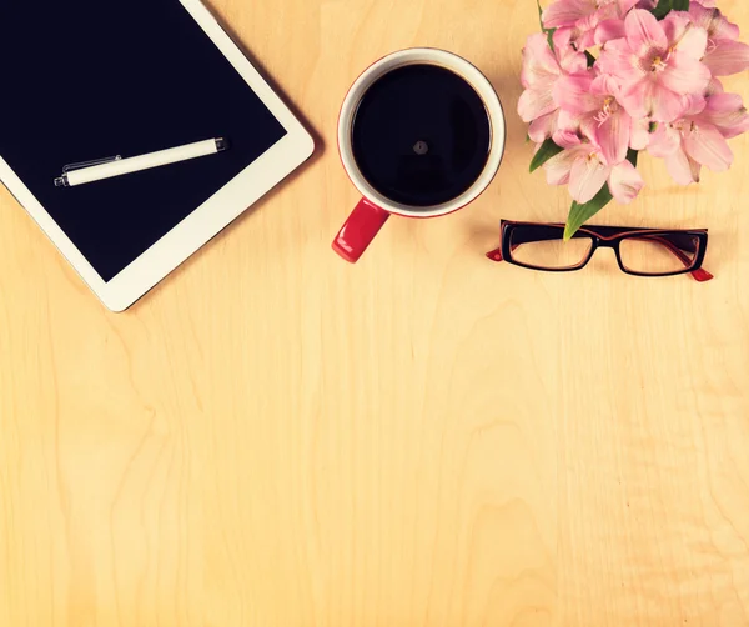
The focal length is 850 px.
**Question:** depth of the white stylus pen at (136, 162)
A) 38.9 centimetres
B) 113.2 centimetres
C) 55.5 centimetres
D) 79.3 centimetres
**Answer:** C

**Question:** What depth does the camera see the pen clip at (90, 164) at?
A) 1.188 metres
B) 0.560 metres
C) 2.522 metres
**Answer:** B

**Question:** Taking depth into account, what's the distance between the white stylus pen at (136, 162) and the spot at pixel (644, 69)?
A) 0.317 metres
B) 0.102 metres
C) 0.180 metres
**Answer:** A

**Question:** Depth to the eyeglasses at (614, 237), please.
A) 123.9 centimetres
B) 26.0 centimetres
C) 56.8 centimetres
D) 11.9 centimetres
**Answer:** C

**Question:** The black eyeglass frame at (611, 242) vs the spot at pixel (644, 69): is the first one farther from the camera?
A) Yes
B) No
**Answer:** A

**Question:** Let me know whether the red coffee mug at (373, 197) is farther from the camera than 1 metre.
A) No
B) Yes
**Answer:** A

